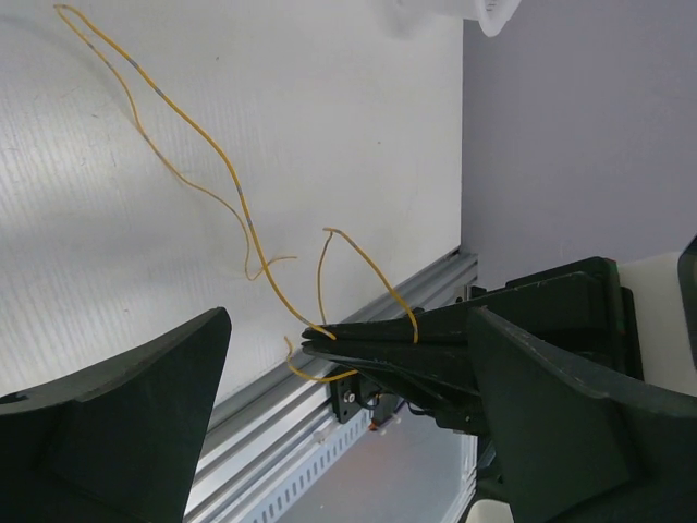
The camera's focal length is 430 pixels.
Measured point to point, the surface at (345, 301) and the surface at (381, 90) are 9.2 inches apart.
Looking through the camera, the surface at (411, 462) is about 26.6 inches away.
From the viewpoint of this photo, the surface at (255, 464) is 15.8 inches away.
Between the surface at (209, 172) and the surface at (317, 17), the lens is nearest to the surface at (209, 172).
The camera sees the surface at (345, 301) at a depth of 18.6 inches.
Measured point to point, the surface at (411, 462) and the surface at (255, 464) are 13.9 inches apart.
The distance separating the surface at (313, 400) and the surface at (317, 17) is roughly 14.6 inches.
